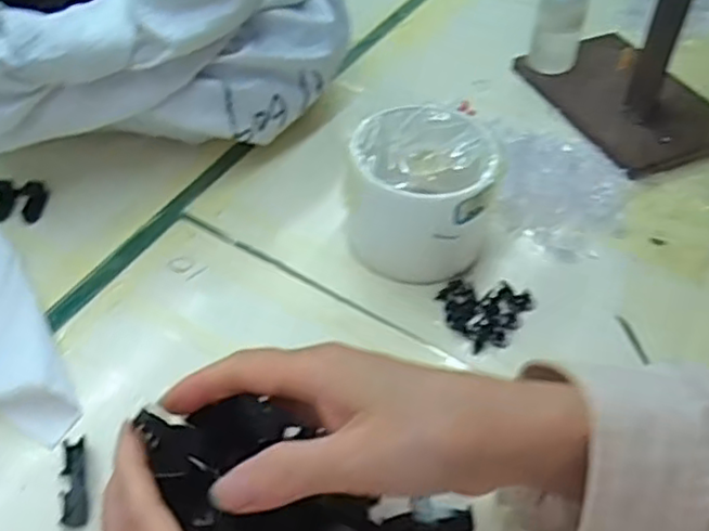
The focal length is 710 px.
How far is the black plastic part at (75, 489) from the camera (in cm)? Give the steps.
Edge pixels: (79, 438), (78, 528)
Real span ≈ 4.4 cm
Span in the image = sqrt((79 - 78)^2 + (528 - 438)^2) = 90 px
Distance from the camera = focal length * real span / span in the image = 710 * 4.4 / 90 = 34.7 cm
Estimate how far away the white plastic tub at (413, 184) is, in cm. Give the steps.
Edge pixels: (422, 105), (422, 284)
Real span ≈ 10.8 cm
Span in the image = 284 - 105 = 179 px
Distance from the camera = focal length * real span / span in the image = 710 * 10.8 / 179 = 42.8 cm
